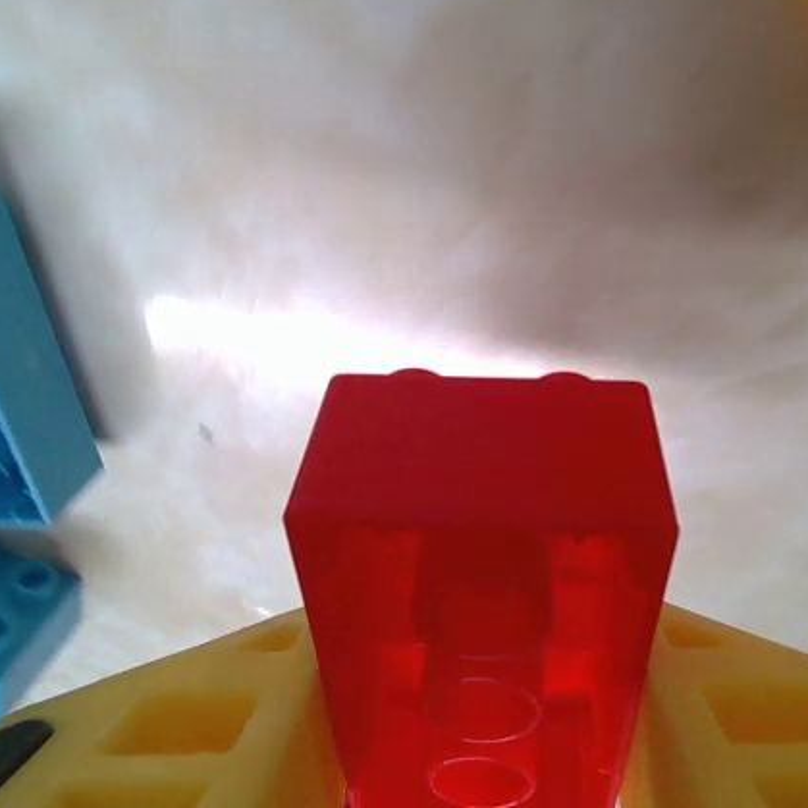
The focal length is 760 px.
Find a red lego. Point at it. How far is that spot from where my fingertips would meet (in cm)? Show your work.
Where the fingertips would meet: at (479, 640), depth: about 9.3 cm
Red lego: at (481, 527), depth: about 6.0 cm
Forward = object depth - fingertip depth = 6.0 - 9.3 = -3.3 cm
Right of the fingertips: about 0.0 cm
Down from the fingertips: about -2.2 cm
Distance = sqrt(forward^2 + right^2 + down^2) = sqrt((-3.3)^2 + 0.0^2 + (-2.2)^2) = 4.0 cm
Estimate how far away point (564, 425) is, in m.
0.07
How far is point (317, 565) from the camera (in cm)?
6.4
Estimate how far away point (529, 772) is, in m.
0.08
